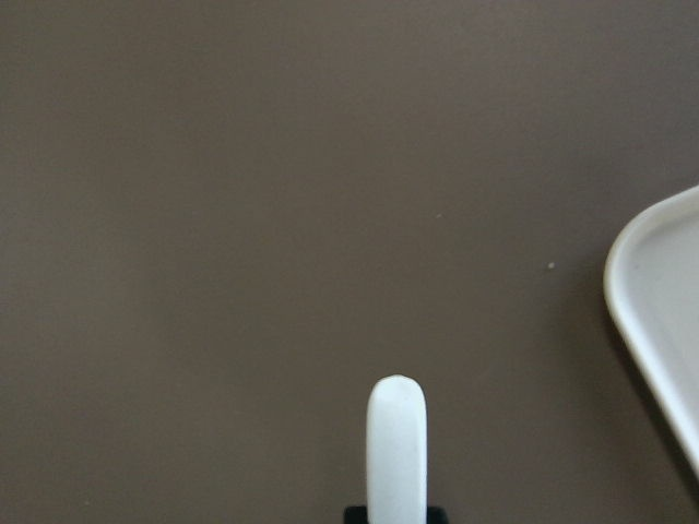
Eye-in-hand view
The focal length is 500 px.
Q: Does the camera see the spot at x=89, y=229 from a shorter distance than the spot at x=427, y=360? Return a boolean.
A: false
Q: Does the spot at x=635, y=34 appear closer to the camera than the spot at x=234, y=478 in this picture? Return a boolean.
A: true
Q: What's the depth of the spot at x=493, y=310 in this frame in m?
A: I'd estimate 0.221 m.
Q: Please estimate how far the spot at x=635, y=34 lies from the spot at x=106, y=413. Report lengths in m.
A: Straight line: 0.319 m.
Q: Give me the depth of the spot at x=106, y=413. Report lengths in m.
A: That's 0.280 m.
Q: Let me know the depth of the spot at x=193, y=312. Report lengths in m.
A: I'd say 0.267 m.
